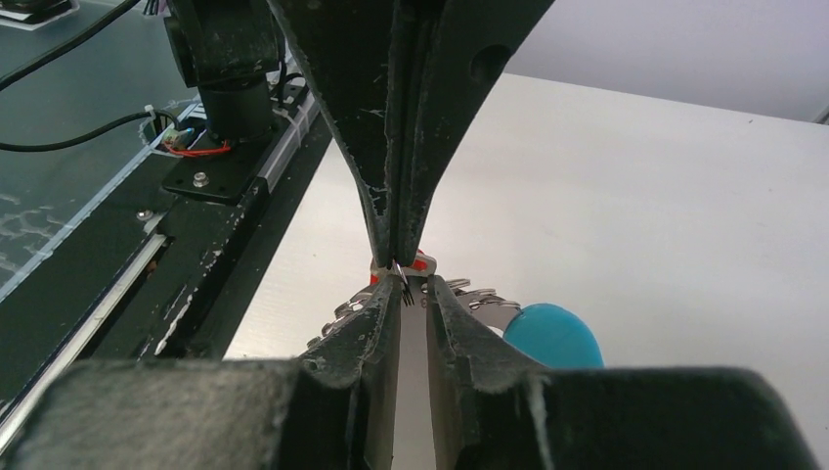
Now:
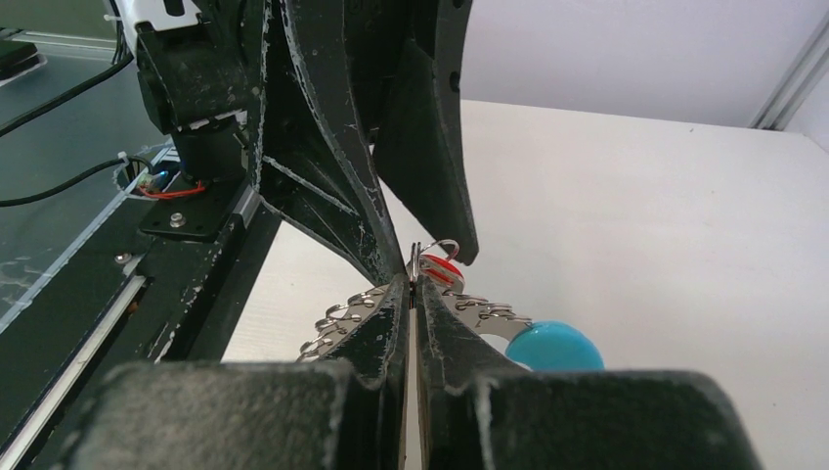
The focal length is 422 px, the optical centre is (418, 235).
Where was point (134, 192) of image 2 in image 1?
[159, 147]
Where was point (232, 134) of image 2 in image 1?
[262, 94]
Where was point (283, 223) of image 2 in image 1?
[308, 192]
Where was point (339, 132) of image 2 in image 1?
moved
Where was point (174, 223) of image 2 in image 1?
[197, 183]
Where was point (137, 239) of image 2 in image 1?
[159, 196]
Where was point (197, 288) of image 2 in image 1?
[217, 252]
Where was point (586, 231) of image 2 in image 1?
[627, 223]
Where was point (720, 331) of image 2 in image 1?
[770, 343]
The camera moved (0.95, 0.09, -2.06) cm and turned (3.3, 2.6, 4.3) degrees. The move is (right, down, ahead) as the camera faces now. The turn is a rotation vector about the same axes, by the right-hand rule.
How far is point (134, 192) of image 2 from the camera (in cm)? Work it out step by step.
In image 1: (159, 147)
Lens distortion: small
Corrected for the turn = (159, 147) rotated by (-3.3, -2.6, -4.3) degrees = (129, 191)
Shift in x = 129 − 134 = -5 px, too small to triangulate
Depth ≈ 41.9 cm
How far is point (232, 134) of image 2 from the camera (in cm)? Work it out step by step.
In image 1: (262, 94)
Lens distortion: small
Corrected for the turn = (262, 94) rotated by (-3.3, -2.6, -4.3) degrees = (233, 131)
Shift in y = 131 − 134 = -3 px, too small to triangulate
Depth ≈ 39.8 cm
